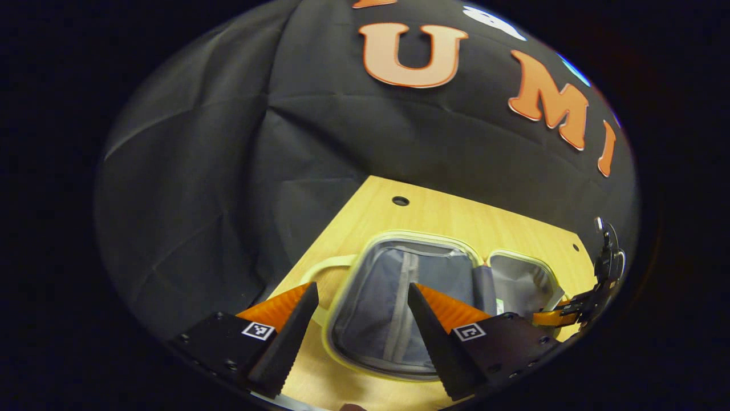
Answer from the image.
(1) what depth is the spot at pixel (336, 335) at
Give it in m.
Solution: Approx. 0.179 metres
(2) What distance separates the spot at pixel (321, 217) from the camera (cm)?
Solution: Approx. 75.4 centimetres
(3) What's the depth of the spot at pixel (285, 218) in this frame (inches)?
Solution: Approx. 28.6 inches
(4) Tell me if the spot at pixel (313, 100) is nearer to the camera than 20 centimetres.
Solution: No
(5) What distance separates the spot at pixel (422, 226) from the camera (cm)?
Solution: Approx. 46.7 centimetres
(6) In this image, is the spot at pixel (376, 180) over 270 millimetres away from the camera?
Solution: Yes
